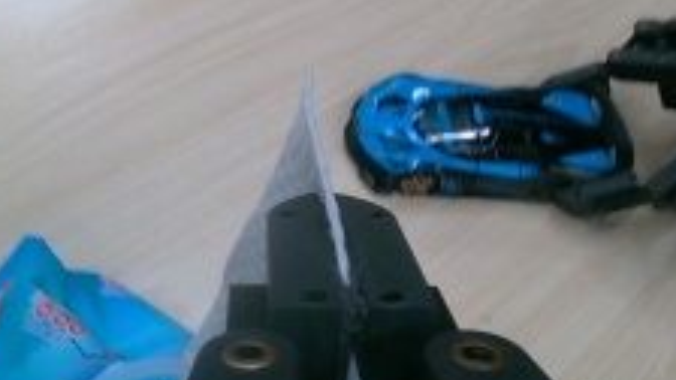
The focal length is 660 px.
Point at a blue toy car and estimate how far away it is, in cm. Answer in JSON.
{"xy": [451, 140], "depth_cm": 34.5}
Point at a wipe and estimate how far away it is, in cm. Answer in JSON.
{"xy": [52, 321], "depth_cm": 21.3}
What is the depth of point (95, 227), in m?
0.314
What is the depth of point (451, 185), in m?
0.344
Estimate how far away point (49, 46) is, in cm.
36.3
